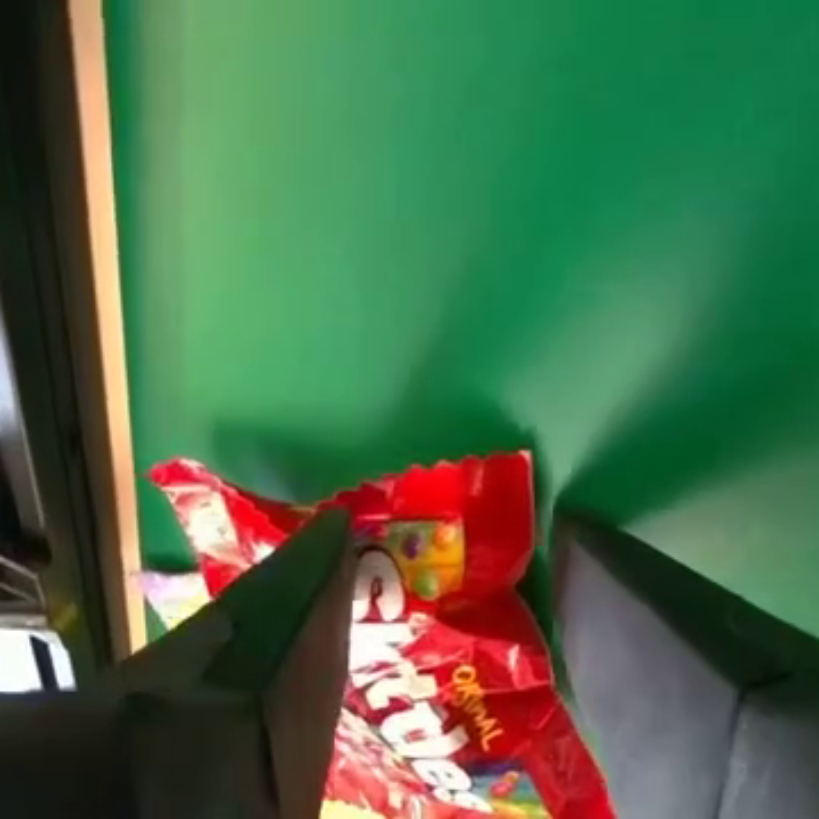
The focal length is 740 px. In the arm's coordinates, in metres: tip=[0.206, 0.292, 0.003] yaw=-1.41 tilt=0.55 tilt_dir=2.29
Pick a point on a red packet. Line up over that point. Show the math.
Red packet: pixel (444, 660)
Where the gripper would land: (462, 545)
Offset right in the picture ≈ 0.003 m
Offset up in the picture ≈ -0.010 m
Picture right, in the arm's axes = (cos(yaw), sin(yaw)) = (cos(-1.41), sin(-1.41)) = (0.160, -0.987)
Picture up, in the arm's axes = (-sin(yaw), cos(yaw)) = (0.987, 0.160)
Move = offset right × picture right + offset up × picture up = 0.003 × (0.160, -0.987) + (-0.010) × (0.987, 0.160) = (-0.009, -0.005) m
Target = tip + move = (0.206, 0.292) + (-0.009, -0.005) = (0.197, 0.287) m
Length of the move = √((-0.009)² + (-0.005)²) = 0.010 m
Already lined up (within 0.02 m)? 0.010 < 0.02, so yes
